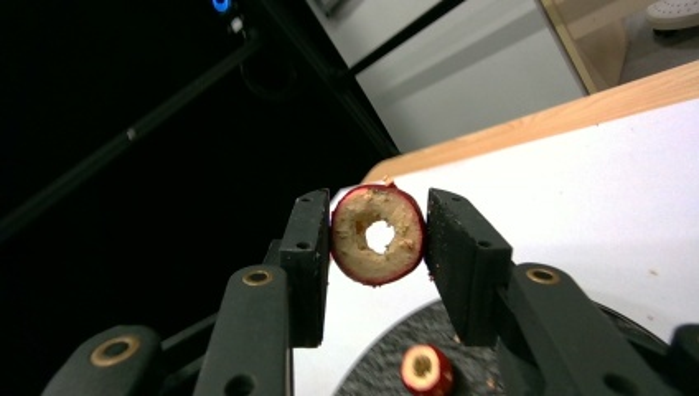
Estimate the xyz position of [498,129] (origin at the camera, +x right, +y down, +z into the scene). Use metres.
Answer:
(0.197, -0.089, 0.469)

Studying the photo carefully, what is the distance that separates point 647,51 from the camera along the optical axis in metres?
1.482

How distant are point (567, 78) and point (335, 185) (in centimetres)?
98.4

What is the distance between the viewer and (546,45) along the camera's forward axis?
122.3 cm

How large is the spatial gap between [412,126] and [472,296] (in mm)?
1733

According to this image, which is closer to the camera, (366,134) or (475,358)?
(475,358)

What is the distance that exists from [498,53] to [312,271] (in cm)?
147.4

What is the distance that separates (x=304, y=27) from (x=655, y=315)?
1526 mm

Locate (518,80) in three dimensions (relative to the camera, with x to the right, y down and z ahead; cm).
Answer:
(63.8, -44.2, 134.2)

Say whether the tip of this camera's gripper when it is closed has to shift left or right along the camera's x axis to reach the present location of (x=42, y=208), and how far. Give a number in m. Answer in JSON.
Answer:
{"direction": "left", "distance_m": 0.876}

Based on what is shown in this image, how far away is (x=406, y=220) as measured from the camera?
0.299 ft

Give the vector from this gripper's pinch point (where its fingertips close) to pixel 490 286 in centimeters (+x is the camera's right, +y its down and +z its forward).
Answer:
(2.0, 1.1, -4.0)

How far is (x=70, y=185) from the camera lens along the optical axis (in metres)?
1.046

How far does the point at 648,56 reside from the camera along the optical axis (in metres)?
1.455

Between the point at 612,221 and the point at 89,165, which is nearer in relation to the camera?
the point at 612,221

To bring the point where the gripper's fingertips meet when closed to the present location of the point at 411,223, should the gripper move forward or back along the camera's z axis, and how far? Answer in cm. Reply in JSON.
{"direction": "back", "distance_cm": 2.1}

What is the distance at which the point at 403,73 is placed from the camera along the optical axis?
5.226ft

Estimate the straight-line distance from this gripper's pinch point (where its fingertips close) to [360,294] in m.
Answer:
0.264

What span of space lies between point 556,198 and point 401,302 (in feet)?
0.495

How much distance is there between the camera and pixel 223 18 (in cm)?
138.3

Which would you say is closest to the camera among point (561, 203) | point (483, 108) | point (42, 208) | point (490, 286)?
point (490, 286)

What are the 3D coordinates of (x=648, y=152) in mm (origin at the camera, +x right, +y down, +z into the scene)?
(213, -32, 253)

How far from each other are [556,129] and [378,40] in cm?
128.5

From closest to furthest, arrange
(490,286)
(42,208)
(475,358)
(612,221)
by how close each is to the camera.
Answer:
1. (490,286)
2. (475,358)
3. (612,221)
4. (42,208)

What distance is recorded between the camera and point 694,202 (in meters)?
0.205

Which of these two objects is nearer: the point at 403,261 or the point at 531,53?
the point at 403,261

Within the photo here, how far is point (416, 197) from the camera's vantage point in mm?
440
